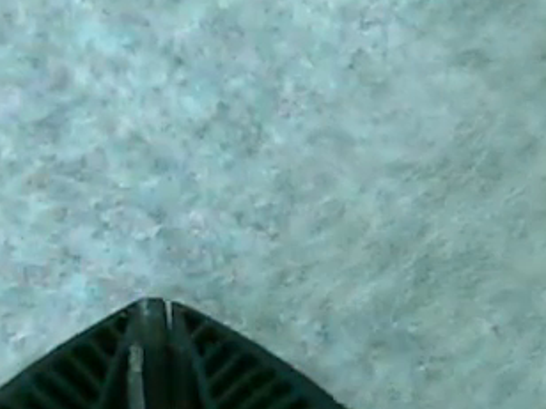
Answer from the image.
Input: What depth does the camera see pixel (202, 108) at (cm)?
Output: Approximately 12.6 cm.
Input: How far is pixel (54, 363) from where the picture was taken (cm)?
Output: Approximately 10.7 cm.
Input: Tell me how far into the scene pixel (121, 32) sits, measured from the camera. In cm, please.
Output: Approximately 12.0 cm.
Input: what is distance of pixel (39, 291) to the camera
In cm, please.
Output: Approximately 12.4 cm.
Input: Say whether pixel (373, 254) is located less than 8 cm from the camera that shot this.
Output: Nope.
